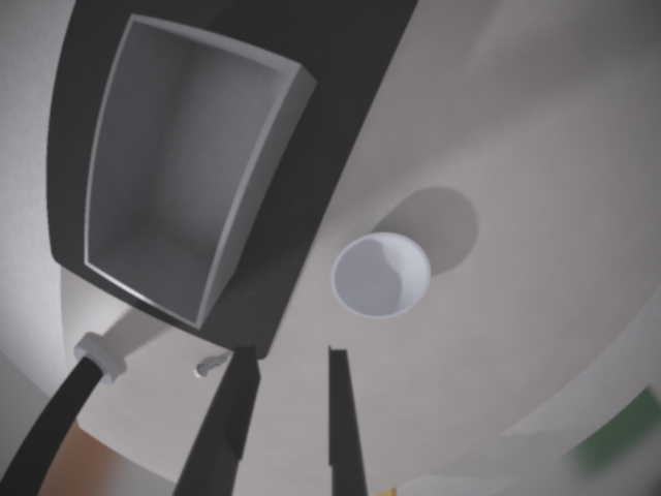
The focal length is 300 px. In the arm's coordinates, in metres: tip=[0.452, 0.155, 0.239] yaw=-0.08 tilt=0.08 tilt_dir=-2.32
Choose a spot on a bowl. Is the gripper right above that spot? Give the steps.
Bowl: pixel (380, 275)
Spot straight below the gripper: (323, 212)
Offset right in the image ≈ 0.051 m
Offset up in the image ≈ -0.057 m
Image right, in the arm's axes = (cos(yaw), sin(yaw)) = (cos(-0.08), sin(-0.08)) = (0.997, -0.080)
Image up, in the arm's axes = (-sin(yaw), cos(yaw)) = (0.080, 0.997)
Move = offset right * image right + offset up * image up = 0.051 * (0.997, -0.080) + (-0.057) * (0.080, 0.997) = (0.046, -0.061) m
Target = tip + move = (0.452, 0.155) + (0.046, -0.061) = (0.498, 0.094) m
Distance to move = sqrt(0.046^2 + (-0.061)^2) = 0.076 m
Lined up (within 0.02 m)? 0.076 >= 0.02, so no
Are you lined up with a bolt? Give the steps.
Bolt: pixel (202, 368)
Spot straight below the gripper: (323, 212)
Offset right in the image ≈ -0.155 m
Offset up in the image ≈ -0.197 m
Image right, in the arm's axes = (cos(yaw), sin(yaw)) = (cos(-0.08), sin(-0.08)) = (0.997, -0.080)
Image up, in the arm's axes = (-sin(yaw), cos(yaw)) = (0.080, 0.997)
Move = offset right * image right + offset up * image up = -0.155 * (0.997, -0.080) + (-0.197) * (0.080, 0.997) = (-0.170, -0.184) m
Target = tip + move = (0.452, 0.155) + (-0.170, -0.184) = (0.282, -0.029) m
Distance to move = sqrt((-0.170)^2 + (-0.184)^2) = 0.251 m
Lined up (within 0.02 m)? 0.251 >= 0.02, so no
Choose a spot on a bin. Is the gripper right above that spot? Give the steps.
Bin: pixel (185, 160)
Spot straight below the gripper: (323, 212)
Offset right in the image ≈ -0.116 m
Offset up in the image ≈ 0.050 m
Image right, in the arm's axes = (cos(yaw), sin(yaw)) = (cos(-0.08), sin(-0.08)) = (0.997, -0.080)
Image up, in the arm's axes = (-sin(yaw), cos(yaw)) = (0.080, 0.997)
Move = offset right * image right + offset up * image up = -0.116 * (0.997, -0.080) + 0.050 * (0.080, 0.997) = (-0.112, 0.059) m
Target = tip + move = (0.452, 0.155) + (-0.112, 0.059) = (0.340, 0.214) m
Distance to move = sqrt((-0.112)^2 + 0.059^2) = 0.127 m
Lined up (within 0.02 m)? 0.127 >= 0.02, so no
